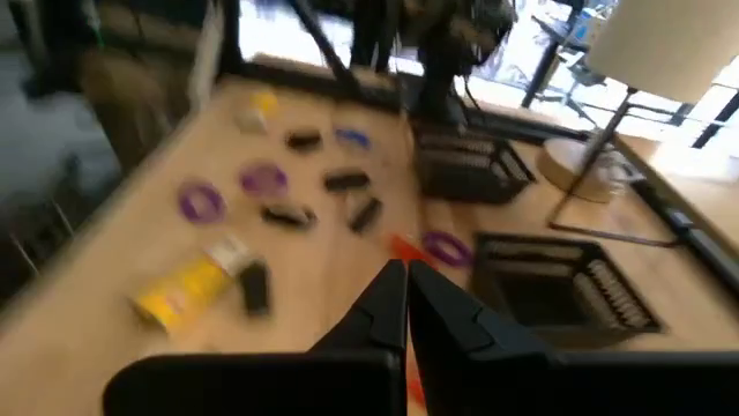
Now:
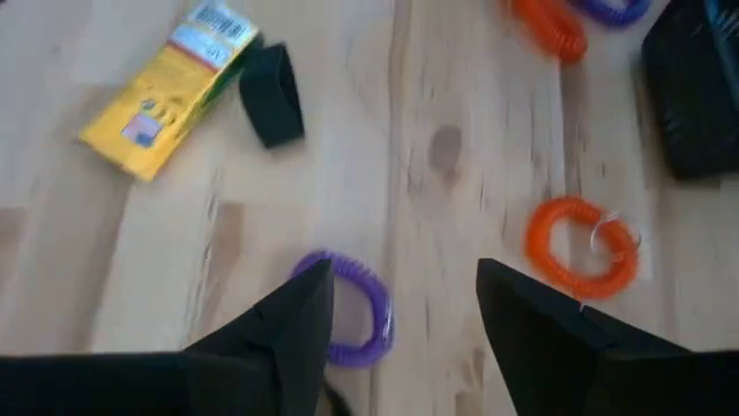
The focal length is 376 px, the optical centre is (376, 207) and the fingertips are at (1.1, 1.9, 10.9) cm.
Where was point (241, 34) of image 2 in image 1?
[243, 253]
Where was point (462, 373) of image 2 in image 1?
out of view
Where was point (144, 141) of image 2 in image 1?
[178, 310]
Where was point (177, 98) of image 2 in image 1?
[202, 286]
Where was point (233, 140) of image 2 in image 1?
[229, 312]
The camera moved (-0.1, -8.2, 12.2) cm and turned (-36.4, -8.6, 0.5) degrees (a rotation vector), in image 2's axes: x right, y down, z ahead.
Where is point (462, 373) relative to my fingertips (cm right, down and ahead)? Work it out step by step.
Match in image 1: out of view, so can't triangulate
Depth ≈ 17.2 cm
Right of the camera = (x - centre x) × depth / focal length = (462 - 376) × 17.2 / 376 = 3.9 cm
Down from the camera = (y - centre y) × depth / focal length = (373 - 207) × 17.2 / 376 = 7.6 cm
From the fingertips = (right, down, depth) - fingertips = (3.9, 7.6, 17.2) - (1.1, 1.9, 10.9) = (2.8, 5.7, 6.3) cm
Would closing now pinch that exact spot? no
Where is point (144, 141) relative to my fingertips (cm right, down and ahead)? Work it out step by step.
Match in image 1: (178, 310)
Lens distortion: small
Without the rotation = (178, 310) rotated by (36.4, 8.6, -0.5) degrees = (241, 64)
Parallax in x = 241 - 144 = 97 px
Pixels from centre = 241 - 376 = -135 px
Depth = (focal length × move right - pixels from centre × move ahead) / parallax = (376 × (-0.1) - (-135) × 12.2) / 97 = (-37.6 - (-1647)) / 97 = 1609.4 / 97 = 16.6 cm
Right of the camera ≈ -10.4 cm
Down from the camera ≈ -2.9 cm
From the fingertips = (right, down, depth) - fingertips = (-10.4, -2.9, 16.6) - (1.1, 1.9, 10.9) = (-11.5, -4.8, 5.7) cm
Would closing now pinch that exact spot? no
